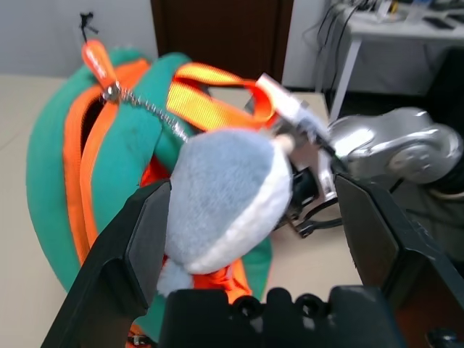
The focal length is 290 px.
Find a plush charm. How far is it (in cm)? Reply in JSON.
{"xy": [225, 196], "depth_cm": 13.5}
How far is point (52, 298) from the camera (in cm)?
30.4
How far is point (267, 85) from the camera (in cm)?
18.8
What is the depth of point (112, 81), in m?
0.153
